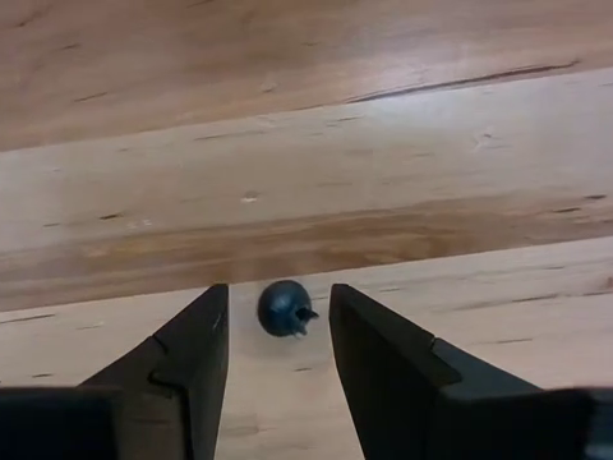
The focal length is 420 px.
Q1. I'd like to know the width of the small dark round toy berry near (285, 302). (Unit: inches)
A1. 0.6 inches

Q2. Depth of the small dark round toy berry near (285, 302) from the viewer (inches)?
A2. 4.5 inches

